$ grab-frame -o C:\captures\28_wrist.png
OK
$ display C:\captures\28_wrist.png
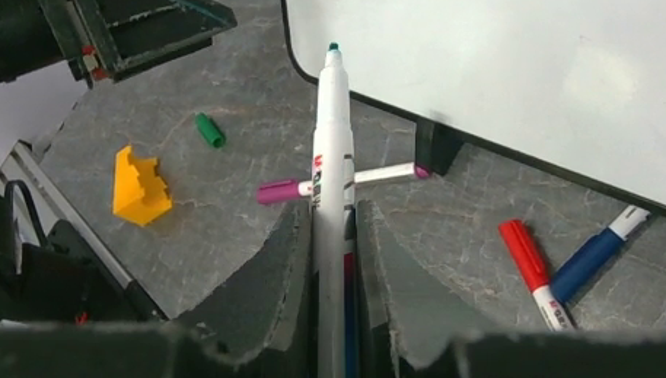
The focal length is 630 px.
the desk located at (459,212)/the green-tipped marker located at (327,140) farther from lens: desk
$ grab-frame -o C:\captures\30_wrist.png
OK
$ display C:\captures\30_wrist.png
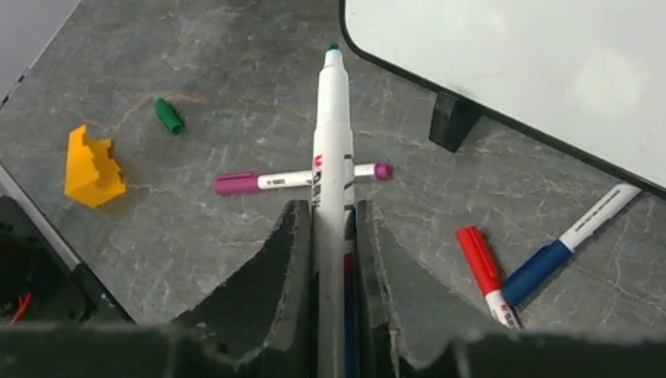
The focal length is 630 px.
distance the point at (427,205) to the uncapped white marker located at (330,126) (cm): 24
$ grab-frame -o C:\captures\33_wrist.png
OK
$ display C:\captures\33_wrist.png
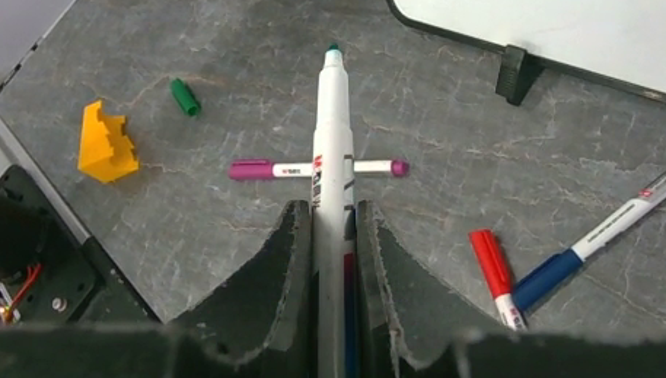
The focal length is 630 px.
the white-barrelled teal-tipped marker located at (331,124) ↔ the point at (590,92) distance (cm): 27
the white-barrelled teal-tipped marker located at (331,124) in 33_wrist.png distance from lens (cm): 16
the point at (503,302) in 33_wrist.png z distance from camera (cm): 34
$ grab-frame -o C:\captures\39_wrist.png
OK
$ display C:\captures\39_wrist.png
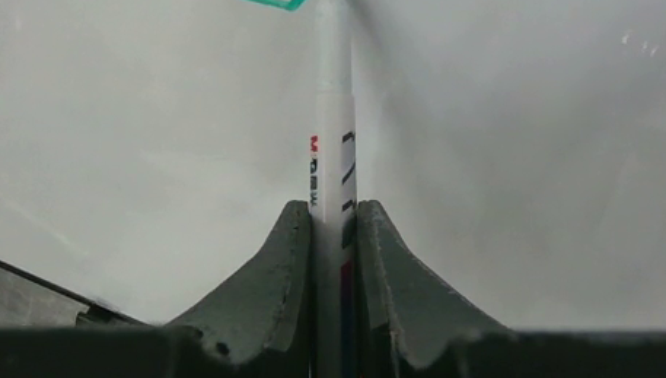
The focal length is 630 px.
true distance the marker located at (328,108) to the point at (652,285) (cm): 12
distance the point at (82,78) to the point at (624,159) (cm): 16
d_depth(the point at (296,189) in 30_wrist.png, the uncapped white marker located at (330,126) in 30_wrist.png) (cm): 28
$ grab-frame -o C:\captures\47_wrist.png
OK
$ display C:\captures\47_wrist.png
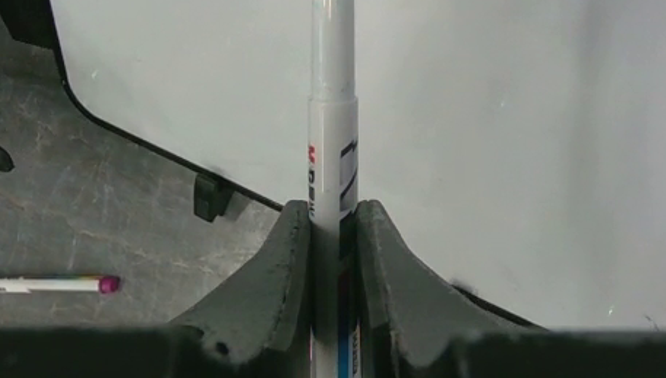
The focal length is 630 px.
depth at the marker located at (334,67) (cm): 12
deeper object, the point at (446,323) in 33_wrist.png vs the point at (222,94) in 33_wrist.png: point at (222,94) in 33_wrist.png
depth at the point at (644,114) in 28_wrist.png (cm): 26
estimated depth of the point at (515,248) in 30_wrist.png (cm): 35
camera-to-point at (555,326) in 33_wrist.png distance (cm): 33
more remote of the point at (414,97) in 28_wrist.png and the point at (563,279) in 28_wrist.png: point at (414,97) in 28_wrist.png
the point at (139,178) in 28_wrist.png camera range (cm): 53
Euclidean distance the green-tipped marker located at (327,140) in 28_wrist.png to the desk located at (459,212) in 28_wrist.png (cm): 23
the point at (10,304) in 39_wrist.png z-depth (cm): 35
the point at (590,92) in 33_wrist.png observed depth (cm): 37
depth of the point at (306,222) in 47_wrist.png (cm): 13
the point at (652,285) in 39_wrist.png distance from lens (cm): 19
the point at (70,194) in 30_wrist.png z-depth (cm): 52
